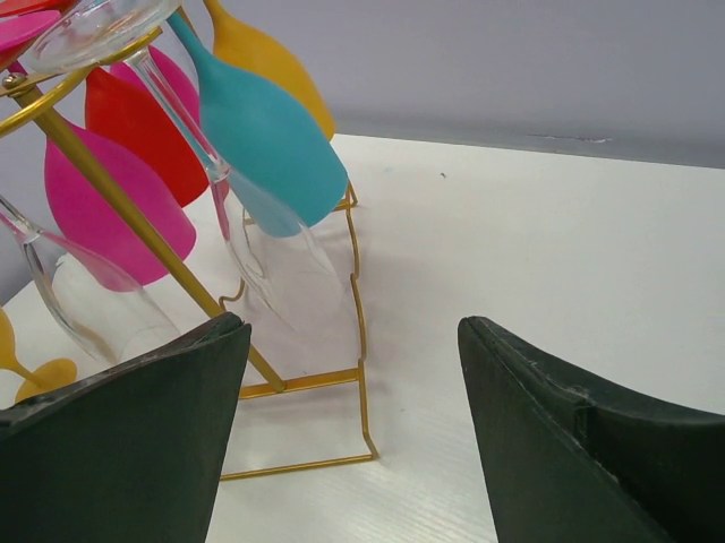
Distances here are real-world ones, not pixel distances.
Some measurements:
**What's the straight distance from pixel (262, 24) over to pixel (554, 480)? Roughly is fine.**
0.77 meters.

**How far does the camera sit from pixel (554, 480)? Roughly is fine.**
0.08 meters.

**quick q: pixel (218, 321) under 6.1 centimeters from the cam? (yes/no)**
No.

